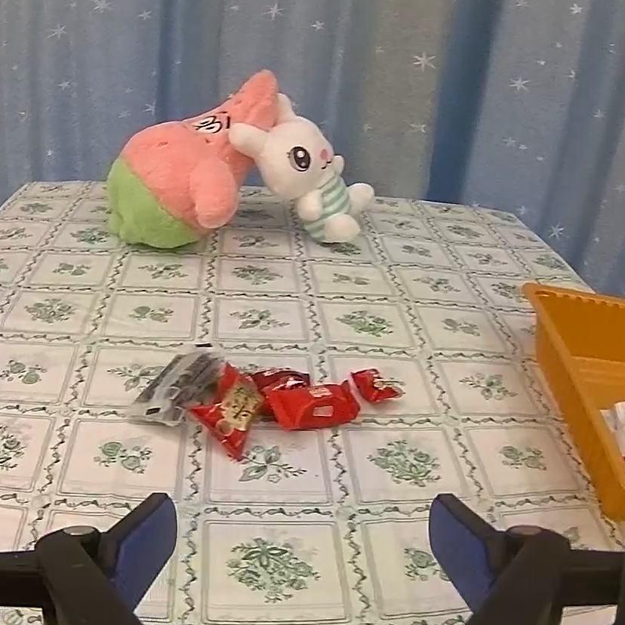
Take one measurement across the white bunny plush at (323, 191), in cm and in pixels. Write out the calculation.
Real span ≈ 15.7 cm
Opposite edges: (269, 130), (359, 232)
Span in the image = √((359 - 269)² + (232 - 130)²) = 136 px
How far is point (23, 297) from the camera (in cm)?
50.6
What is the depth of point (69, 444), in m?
0.375
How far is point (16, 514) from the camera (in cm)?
32.0
